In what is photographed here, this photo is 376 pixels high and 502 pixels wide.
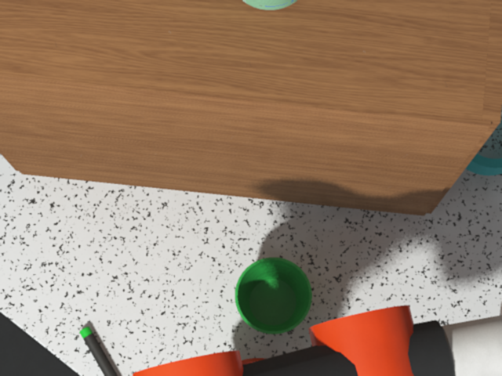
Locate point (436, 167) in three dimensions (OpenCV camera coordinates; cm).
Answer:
(18.4, -2.1, 136.4)

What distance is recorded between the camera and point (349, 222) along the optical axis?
5.395 feet

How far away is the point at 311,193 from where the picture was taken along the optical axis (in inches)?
62.03

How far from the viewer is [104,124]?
1335 millimetres

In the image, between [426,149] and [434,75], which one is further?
[426,149]

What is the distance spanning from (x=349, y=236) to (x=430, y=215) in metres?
0.10

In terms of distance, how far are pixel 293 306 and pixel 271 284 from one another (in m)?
0.04

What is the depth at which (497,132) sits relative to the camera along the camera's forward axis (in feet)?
5.46

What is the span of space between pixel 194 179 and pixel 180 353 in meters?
0.21

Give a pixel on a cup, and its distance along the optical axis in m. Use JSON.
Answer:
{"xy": [273, 295], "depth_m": 1.625}

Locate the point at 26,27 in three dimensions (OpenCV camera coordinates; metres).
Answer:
(-0.195, -0.139, 1.191)

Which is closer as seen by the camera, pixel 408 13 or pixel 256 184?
pixel 408 13

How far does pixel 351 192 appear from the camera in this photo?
154.5 centimetres

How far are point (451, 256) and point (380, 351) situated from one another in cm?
40.1

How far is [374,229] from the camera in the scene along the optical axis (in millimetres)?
1643

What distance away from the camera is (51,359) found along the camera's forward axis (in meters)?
2.29

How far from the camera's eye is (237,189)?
160.2 cm

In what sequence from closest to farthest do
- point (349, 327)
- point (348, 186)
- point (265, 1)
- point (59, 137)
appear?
point (265, 1) < point (349, 327) < point (59, 137) < point (348, 186)
